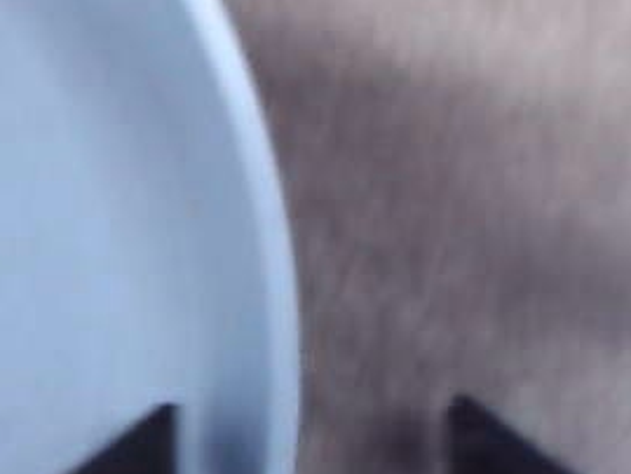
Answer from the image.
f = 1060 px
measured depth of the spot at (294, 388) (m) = 0.129
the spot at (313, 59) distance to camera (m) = 0.142
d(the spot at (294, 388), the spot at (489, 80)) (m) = 0.048
